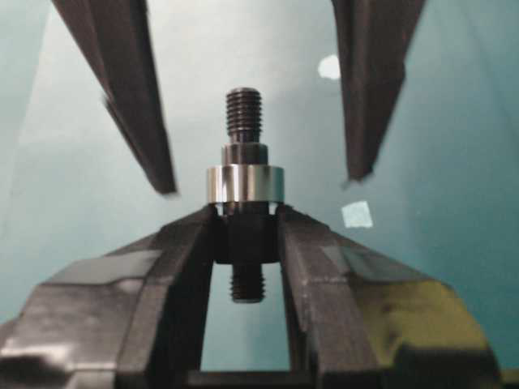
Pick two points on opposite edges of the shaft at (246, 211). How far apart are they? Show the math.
Actual size ≈ 6.5 cm
Edges: (242, 87), (249, 302)
Size in the image = √((249 - 242)² + (302 - 87)²) = 215 px
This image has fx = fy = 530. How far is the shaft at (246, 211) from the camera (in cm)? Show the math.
Depth = focal length · actual size / size in the image = 530 · 6.5 / 215 = 16.0 cm
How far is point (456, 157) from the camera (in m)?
0.222
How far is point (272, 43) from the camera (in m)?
0.276
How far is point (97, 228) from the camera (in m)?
0.242
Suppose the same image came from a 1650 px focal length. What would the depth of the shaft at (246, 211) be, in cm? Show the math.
Depth = focal length · actual size / size in the image = 1650 · 6.5 / 215 = 49.9 cm
